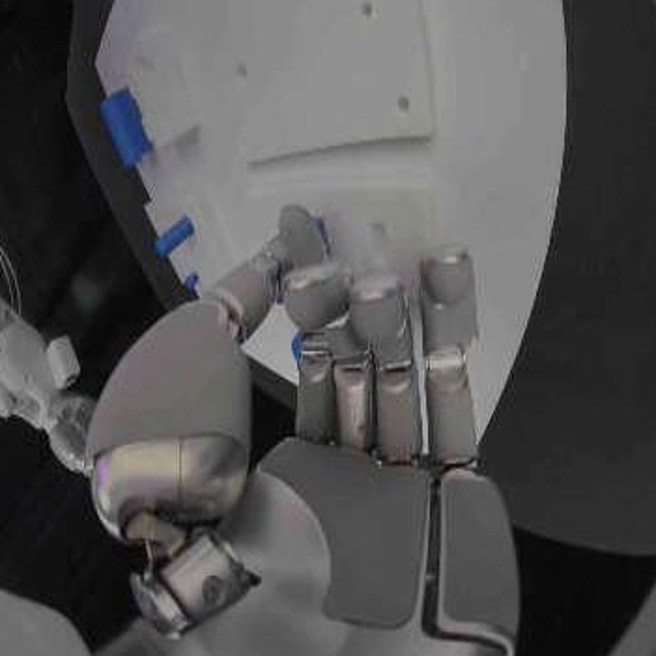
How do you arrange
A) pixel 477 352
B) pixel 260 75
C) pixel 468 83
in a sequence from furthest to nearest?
pixel 477 352 > pixel 260 75 > pixel 468 83

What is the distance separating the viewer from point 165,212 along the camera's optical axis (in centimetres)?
22.9

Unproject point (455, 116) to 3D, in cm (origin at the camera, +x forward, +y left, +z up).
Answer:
(7.7, -5.0, 6.1)

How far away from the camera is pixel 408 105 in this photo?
0.079m

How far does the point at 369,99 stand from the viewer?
84 millimetres

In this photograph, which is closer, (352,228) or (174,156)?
(352,228)

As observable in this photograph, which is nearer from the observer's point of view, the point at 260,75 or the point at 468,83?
the point at 468,83

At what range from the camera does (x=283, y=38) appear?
8.1cm

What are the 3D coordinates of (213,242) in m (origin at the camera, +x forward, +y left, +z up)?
(0.207, 0.100, 0.060)

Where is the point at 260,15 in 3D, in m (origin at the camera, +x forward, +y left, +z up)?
(0.077, 0.027, 0.112)

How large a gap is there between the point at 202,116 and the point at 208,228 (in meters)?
0.082

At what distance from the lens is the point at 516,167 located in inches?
2.96

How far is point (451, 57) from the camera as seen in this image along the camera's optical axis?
64 millimetres

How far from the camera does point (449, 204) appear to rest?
9.8 cm

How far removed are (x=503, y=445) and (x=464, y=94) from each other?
19.4 centimetres

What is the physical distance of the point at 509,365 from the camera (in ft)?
0.420

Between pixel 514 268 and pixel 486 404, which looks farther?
pixel 486 404

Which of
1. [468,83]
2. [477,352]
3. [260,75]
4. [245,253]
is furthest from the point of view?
[245,253]

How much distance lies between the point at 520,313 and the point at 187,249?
0.285m

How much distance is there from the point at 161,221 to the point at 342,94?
0.827ft

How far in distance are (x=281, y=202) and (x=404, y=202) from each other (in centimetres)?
7.1

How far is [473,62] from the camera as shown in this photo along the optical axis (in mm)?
62

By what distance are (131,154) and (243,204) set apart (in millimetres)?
126
